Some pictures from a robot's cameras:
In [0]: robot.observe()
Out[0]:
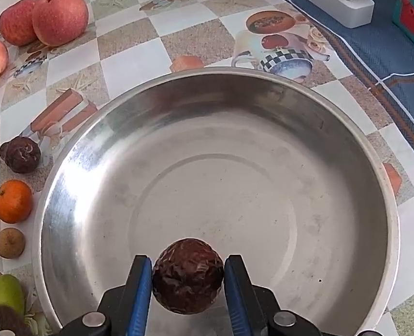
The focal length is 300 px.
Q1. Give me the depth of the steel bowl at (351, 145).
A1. 180 millimetres

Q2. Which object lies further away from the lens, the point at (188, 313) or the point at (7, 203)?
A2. The point at (7, 203)

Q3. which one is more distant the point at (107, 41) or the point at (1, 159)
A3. The point at (107, 41)

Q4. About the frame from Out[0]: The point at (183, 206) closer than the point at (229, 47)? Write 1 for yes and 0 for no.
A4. 1

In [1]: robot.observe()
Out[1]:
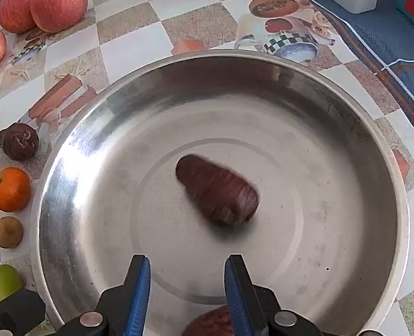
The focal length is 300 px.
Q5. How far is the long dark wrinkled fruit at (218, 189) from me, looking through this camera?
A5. 172 millimetres

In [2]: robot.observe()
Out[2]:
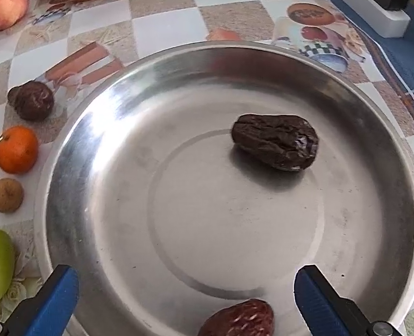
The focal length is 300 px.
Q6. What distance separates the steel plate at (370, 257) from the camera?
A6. 160 millimetres

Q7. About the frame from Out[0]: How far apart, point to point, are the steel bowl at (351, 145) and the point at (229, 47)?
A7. 151 millimetres

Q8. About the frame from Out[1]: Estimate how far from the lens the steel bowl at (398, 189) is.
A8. 146 millimetres

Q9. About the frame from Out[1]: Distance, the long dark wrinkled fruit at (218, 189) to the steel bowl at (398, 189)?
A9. 108 millimetres

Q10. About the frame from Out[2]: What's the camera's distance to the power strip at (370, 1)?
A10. 266 millimetres

